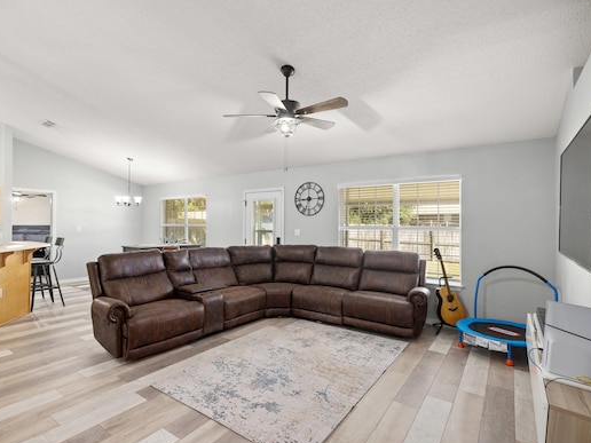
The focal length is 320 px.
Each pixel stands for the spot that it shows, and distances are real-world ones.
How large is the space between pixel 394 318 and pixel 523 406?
57.5 inches

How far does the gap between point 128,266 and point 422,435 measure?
321 cm

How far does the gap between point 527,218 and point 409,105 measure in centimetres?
205

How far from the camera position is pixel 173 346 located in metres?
3.21

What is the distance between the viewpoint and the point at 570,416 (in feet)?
4.48

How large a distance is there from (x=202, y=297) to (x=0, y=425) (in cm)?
194

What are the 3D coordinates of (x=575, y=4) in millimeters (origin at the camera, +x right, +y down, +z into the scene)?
(1681, -1311, 2064)

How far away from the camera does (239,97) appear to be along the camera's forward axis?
3.72 meters

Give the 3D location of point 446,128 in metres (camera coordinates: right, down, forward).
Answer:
(1.79, -1.11, 3.97)

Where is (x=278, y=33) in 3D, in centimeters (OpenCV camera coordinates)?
(-14, -151, 260)

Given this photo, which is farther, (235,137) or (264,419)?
(235,137)

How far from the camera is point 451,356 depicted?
3305mm

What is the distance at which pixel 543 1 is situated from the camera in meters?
2.07

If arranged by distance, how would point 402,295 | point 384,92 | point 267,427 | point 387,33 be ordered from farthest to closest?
1. point 402,295
2. point 384,92
3. point 387,33
4. point 267,427

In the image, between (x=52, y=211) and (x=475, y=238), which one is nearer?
(x=475, y=238)

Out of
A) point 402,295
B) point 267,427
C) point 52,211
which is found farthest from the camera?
point 52,211

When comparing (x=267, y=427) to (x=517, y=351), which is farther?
(x=517, y=351)

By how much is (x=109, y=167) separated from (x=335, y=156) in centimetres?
535

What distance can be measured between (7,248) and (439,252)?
551cm

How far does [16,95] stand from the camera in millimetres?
4378

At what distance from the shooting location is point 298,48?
2748mm

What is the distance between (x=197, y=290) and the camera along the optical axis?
383 centimetres

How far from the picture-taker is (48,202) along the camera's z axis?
7457mm
